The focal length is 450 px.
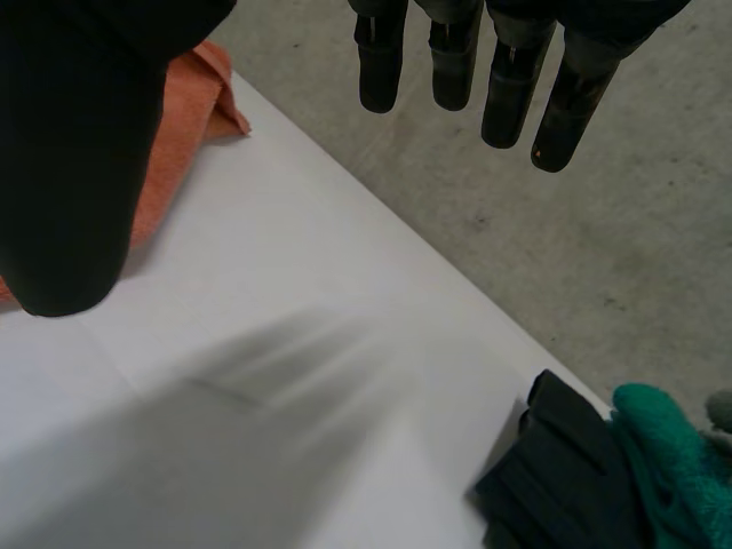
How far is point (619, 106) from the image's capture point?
56.4 centimetres

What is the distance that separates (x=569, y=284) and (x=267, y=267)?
455 mm

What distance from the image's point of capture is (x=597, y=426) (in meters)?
0.321

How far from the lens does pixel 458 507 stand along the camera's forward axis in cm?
25.8

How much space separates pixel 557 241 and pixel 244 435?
0.532 metres

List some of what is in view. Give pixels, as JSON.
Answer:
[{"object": "orange towel", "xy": [189, 103]}]

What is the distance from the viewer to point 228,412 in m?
0.212

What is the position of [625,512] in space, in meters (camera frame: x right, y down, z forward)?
(0.141, 0.130, 0.240)

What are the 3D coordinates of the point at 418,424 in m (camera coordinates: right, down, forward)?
(0.037, 0.102, 0.297)

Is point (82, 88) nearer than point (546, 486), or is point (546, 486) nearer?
point (82, 88)

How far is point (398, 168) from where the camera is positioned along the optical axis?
2.288 feet

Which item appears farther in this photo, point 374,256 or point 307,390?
point 374,256

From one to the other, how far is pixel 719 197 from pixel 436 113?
372mm

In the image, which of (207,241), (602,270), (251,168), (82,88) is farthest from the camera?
(602,270)

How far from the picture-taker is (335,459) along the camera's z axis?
9.07 inches

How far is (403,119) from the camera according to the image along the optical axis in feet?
2.245

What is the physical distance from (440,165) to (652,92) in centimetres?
27.6

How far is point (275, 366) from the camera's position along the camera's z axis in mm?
256
